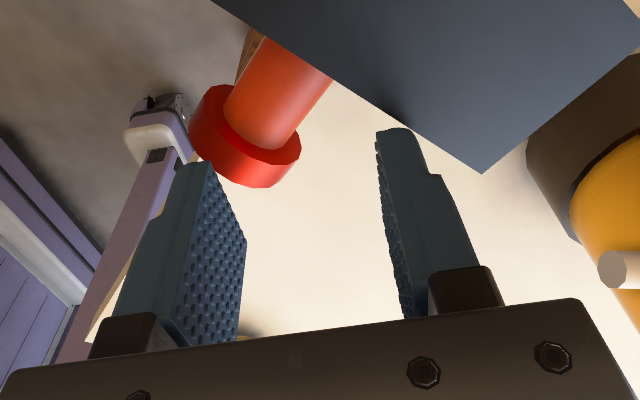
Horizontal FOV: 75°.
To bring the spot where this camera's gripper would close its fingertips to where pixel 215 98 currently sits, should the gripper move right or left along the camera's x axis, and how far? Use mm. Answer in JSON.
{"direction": "left", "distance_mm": 35}

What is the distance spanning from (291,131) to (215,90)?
35mm

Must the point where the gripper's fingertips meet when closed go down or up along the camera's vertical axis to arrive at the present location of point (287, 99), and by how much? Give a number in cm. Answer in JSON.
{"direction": "up", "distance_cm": 3.2}

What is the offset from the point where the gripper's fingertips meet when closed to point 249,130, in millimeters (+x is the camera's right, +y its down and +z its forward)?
(-21, -23, 21)

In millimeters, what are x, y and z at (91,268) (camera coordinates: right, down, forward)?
(-694, 208, 1269)

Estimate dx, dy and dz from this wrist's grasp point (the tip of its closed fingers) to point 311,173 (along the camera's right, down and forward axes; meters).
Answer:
(-0.001, -0.015, 0.138)

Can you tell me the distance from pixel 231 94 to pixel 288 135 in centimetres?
2.6

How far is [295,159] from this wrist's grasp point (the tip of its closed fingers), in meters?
0.038

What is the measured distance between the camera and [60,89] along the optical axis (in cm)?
100.0

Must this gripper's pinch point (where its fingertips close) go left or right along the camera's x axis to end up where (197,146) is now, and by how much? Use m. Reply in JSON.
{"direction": "left", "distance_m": 0.040}

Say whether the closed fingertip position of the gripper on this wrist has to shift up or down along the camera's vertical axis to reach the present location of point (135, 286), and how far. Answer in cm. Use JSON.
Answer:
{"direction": "down", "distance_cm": 2.1}

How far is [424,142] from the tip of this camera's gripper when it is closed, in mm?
145

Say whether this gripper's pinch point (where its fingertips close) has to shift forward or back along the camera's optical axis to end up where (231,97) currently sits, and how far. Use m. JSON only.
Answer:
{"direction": "forward", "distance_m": 0.023}

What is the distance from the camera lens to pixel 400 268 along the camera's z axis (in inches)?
3.69

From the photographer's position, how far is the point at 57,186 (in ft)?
3.965

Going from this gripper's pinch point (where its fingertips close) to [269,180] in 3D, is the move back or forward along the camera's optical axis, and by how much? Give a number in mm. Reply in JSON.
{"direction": "forward", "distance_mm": 32}

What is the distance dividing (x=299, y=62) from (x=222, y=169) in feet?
0.159

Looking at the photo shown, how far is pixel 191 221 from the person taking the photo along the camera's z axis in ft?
0.335

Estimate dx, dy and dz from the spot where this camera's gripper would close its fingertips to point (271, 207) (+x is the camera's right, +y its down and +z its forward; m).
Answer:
(-0.029, 0.007, 0.158)

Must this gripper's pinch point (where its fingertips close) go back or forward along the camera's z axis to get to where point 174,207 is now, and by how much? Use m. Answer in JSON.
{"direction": "back", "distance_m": 0.025}
